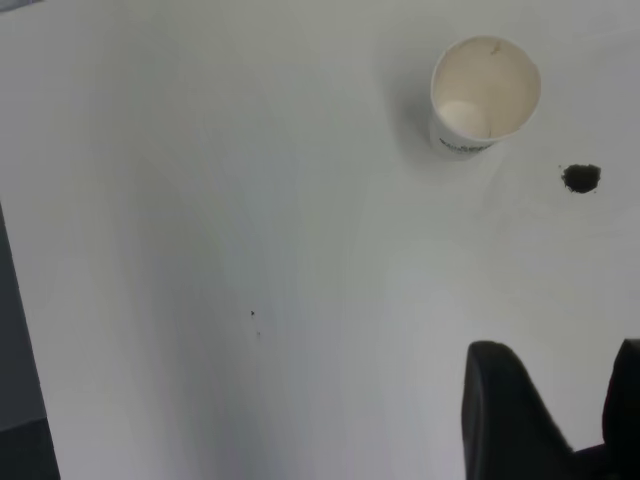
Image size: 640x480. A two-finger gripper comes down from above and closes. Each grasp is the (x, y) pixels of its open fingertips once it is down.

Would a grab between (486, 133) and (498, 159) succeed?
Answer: Yes

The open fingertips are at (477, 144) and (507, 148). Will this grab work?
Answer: No

